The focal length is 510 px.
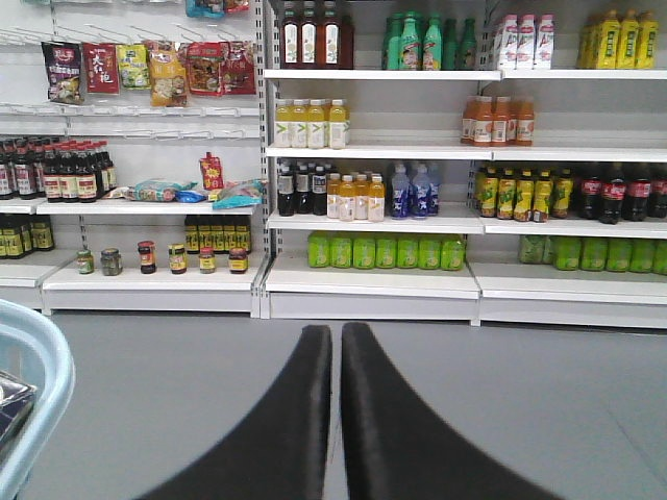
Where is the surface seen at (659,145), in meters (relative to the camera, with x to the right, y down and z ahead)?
(1.396, -0.373, 2.202)

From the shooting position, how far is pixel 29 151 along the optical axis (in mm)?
2189

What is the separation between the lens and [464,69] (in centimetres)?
211.0

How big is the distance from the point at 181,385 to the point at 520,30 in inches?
69.10

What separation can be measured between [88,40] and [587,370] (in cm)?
240.3

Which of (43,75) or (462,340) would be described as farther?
(43,75)

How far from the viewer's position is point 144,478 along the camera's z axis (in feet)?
4.443

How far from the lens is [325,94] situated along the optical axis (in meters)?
2.244

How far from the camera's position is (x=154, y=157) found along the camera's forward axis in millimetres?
2378

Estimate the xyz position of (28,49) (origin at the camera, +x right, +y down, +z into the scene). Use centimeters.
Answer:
(-132.0, -80.4, 227.5)

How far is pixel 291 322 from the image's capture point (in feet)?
7.050

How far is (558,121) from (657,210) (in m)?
0.542

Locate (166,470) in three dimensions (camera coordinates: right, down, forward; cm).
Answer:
(-43.7, 63.3, 138.2)

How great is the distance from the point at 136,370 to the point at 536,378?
1397 millimetres

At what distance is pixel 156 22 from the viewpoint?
2220 millimetres

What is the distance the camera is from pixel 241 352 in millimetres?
1937

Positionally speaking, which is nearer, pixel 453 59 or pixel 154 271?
pixel 453 59

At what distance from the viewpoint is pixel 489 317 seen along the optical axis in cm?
210.7

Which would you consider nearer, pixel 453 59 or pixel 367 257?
pixel 453 59

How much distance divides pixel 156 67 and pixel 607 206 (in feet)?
6.386

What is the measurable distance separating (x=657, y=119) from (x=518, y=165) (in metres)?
0.627
